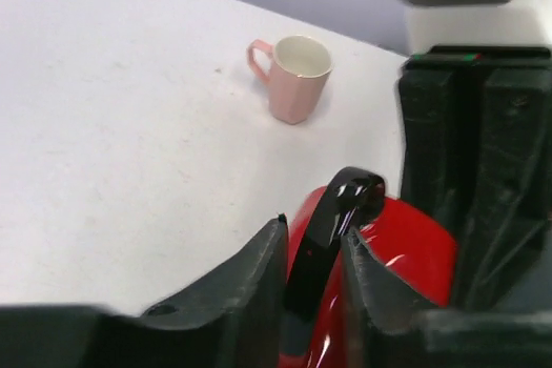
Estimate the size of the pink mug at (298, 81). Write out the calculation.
Real size ≈ 10.6 cm
Edge pixels: (280, 40), (312, 111)
Size in pixels = √((312 − 280)² + (111 − 40)²) = 78 px
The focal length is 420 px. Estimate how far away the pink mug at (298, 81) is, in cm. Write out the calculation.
Depth = focal length × real size / size in pixels = 420 × 10.6 / 78 = 57.1 cm
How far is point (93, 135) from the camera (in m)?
0.540
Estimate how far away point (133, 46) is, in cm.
63.4
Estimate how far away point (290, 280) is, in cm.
14.3
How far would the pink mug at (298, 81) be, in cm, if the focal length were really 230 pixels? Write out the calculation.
Depth = focal length × real size / size in pixels = 230 × 10.6 / 78 = 31.3 cm
